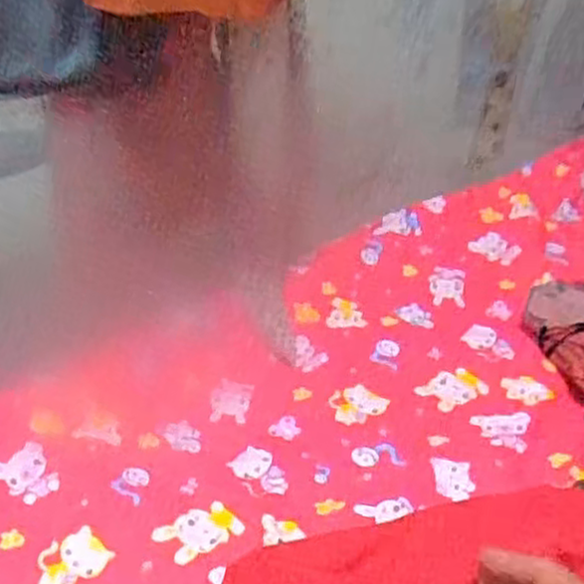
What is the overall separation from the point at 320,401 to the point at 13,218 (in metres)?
0.370

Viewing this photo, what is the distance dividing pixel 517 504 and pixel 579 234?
18.16 inches

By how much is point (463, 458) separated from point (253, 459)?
0.182 metres

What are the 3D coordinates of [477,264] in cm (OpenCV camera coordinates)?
(21.5, -3.2, 92.5)

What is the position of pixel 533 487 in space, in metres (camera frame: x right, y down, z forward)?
(0.194, 0.158, 0.640)

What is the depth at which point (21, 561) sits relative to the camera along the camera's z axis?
22.87 inches

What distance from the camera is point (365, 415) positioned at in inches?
28.52

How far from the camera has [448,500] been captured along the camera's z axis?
0.645 meters

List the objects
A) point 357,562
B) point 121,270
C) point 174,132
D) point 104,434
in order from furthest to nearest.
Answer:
point 121,270 → point 174,132 → point 104,434 → point 357,562

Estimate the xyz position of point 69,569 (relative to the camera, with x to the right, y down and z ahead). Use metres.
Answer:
(-0.167, 0.208, 0.578)

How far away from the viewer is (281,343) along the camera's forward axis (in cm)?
80.0

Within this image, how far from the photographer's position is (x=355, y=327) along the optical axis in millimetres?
835

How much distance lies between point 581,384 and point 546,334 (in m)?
0.064

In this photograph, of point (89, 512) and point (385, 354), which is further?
point (385, 354)

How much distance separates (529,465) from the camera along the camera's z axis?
0.677 metres

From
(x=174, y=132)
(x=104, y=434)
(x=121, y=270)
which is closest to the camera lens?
(x=104, y=434)

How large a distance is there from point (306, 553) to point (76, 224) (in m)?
0.434

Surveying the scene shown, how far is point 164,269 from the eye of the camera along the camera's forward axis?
2.904ft

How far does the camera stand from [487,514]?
628mm

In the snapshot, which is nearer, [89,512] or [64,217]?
[89,512]

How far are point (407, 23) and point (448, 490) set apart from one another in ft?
2.299

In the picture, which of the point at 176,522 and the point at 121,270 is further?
the point at 121,270

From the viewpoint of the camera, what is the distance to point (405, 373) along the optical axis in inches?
30.83
